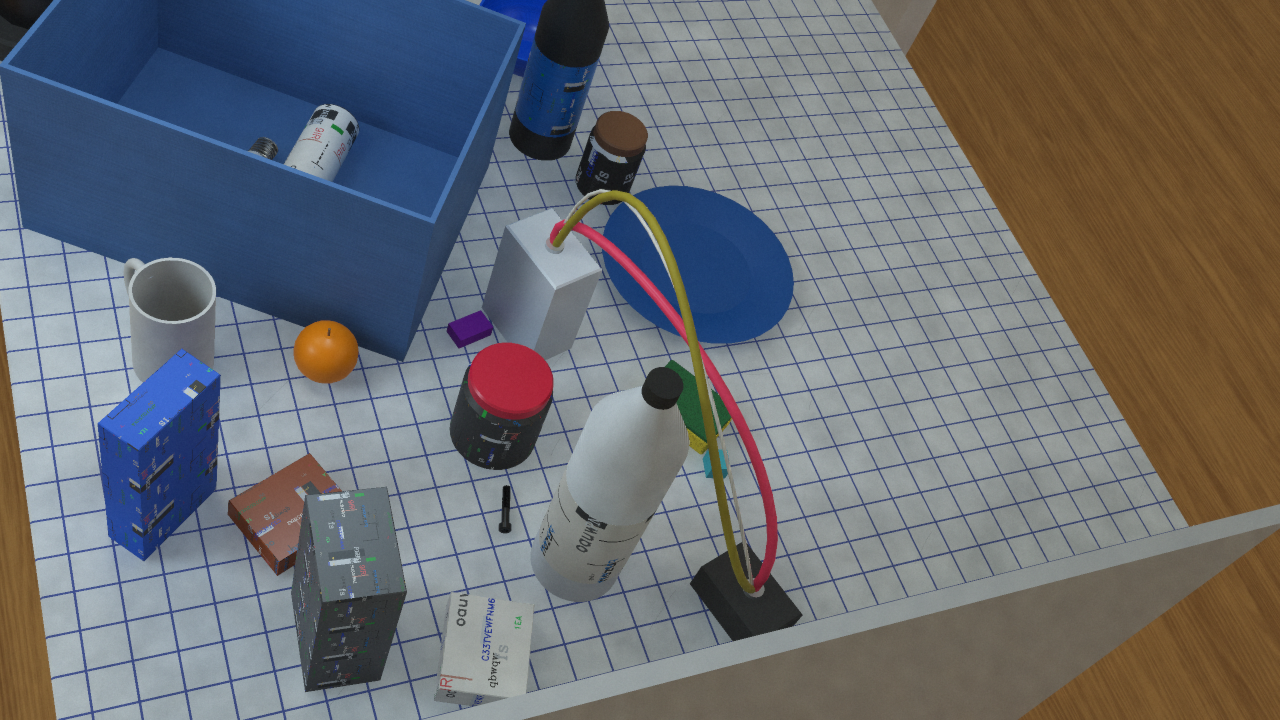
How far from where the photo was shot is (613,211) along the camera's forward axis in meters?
1.57

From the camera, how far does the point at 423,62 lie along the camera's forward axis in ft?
4.77

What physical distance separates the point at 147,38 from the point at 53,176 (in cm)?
27.8

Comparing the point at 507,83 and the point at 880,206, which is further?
the point at 880,206

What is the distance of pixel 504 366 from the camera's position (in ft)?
4.18

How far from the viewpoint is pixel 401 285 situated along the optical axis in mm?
1280

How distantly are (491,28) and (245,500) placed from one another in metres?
0.55

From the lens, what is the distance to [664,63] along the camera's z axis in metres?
1.75

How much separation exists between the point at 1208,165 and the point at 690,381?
247.5 centimetres

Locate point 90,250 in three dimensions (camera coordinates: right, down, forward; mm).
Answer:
(-551, -110, 1349)

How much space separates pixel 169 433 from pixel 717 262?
702 mm

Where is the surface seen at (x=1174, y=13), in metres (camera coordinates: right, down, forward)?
(1.500, -0.972, 3.771)

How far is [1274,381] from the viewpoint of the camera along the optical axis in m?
3.01

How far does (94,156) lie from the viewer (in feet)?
4.06

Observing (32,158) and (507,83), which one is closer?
(32,158)

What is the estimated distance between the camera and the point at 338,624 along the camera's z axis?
1.05 meters

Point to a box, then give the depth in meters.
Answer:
(346, 587), 1.025 meters

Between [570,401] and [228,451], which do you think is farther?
[570,401]
